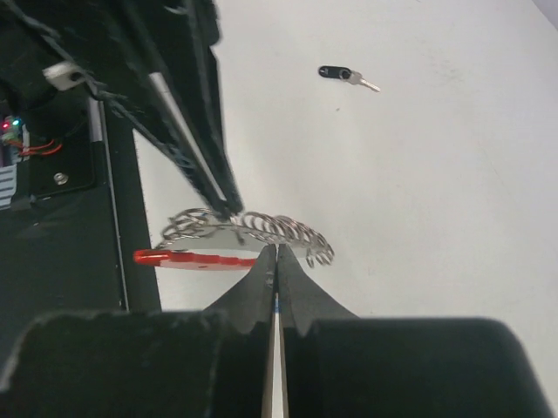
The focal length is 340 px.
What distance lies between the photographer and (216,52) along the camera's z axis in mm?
497

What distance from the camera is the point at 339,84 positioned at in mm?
487

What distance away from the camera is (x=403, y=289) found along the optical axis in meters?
0.377

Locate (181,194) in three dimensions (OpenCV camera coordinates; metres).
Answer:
(-0.116, -0.022, 0.402)

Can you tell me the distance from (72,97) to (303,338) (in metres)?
0.458

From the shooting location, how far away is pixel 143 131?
0.380 ft

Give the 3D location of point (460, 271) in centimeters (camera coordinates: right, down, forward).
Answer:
(20.9, 6.7, 39.0)

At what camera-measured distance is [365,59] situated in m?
0.511

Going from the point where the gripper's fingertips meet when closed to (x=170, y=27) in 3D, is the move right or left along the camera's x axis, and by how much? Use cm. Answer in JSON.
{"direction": "left", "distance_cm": 3.2}

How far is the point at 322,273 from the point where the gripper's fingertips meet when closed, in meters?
0.237

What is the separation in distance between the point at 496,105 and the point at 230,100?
15.17 inches

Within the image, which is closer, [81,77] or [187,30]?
[187,30]

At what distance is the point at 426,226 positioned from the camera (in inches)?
16.09

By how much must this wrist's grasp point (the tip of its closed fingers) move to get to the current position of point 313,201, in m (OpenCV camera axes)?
(0.042, -0.032, 0.261)

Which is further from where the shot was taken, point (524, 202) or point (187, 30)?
point (524, 202)

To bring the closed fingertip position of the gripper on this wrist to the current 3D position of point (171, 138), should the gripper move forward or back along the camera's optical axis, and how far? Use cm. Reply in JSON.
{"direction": "back", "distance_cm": 3.3}

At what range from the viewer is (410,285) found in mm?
379

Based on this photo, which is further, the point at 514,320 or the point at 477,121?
the point at 477,121

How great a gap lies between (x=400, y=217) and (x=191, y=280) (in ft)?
0.835

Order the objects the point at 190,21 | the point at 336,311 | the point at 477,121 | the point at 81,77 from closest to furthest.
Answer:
1. the point at 336,311
2. the point at 190,21
3. the point at 81,77
4. the point at 477,121

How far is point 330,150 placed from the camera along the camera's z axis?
44.2 cm

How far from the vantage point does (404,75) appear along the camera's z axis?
50.4cm

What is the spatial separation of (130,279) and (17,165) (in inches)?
7.82

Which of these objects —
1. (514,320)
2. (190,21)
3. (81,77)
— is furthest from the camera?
(514,320)

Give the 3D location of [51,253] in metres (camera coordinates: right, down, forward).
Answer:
(-0.244, 0.043, 0.359)

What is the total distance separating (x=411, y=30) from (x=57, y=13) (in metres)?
0.580

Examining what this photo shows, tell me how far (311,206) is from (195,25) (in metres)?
0.312
